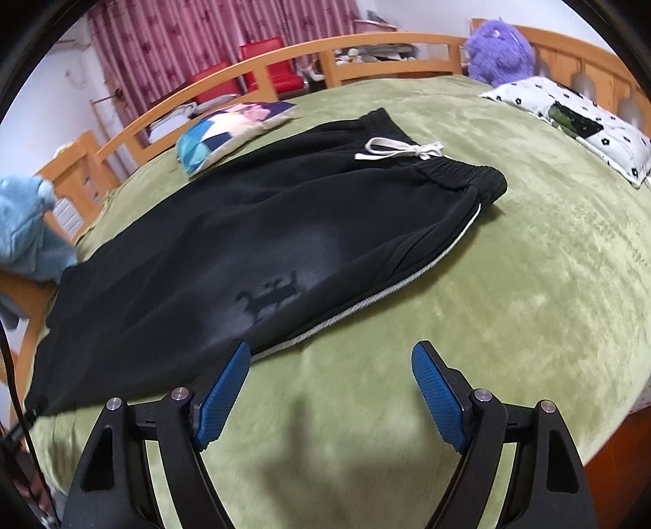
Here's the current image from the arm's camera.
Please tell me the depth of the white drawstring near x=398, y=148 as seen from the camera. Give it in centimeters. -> 30.6 centimeters
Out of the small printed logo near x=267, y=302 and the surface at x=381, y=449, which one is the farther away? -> the small printed logo near x=267, y=302
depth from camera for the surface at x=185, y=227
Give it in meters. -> 0.276 meters
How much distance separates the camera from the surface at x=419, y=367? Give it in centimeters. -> 10.5 centimeters
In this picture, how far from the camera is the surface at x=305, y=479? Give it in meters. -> 0.126 meters
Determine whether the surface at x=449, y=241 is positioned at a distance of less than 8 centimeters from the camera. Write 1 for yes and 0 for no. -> 0
